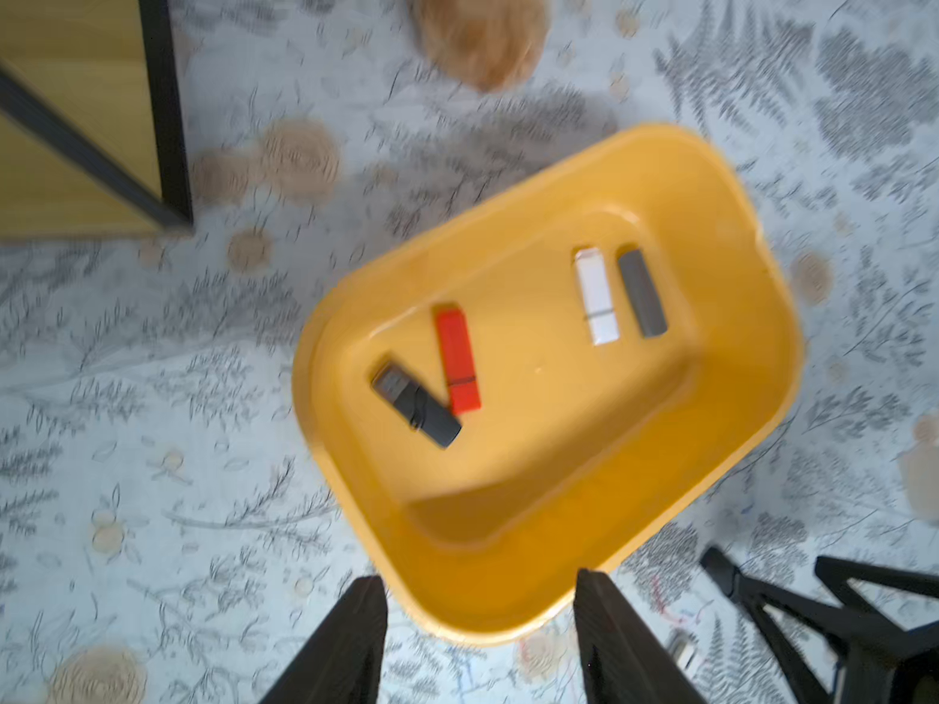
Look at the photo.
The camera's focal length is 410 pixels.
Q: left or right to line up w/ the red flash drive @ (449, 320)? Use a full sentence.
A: The red flash drive @ (449, 320) is positioned to the gripper's left.
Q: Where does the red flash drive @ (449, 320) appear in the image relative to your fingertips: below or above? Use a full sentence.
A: In the image, the red flash drive @ (449, 320) is above the fingertips.
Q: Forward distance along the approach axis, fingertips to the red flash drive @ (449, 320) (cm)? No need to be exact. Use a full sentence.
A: In the gripper's forward direction, the gap from the tips to the red flash drive @ (449, 320) measures 15 centimetres.
